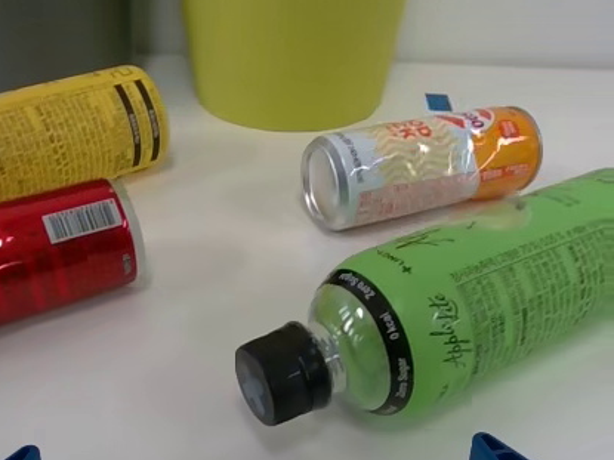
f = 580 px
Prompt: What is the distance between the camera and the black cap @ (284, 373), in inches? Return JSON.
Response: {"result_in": 7.5}

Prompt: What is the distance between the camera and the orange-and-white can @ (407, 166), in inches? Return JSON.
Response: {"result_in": 12.1}

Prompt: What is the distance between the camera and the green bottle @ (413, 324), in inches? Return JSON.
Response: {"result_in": 7.5}

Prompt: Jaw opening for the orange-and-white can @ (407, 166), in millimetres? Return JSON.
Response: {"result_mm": 49}

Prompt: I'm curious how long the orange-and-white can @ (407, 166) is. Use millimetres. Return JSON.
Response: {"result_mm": 139}

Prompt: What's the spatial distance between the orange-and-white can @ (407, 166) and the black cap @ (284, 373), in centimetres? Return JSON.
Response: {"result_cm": 16.6}

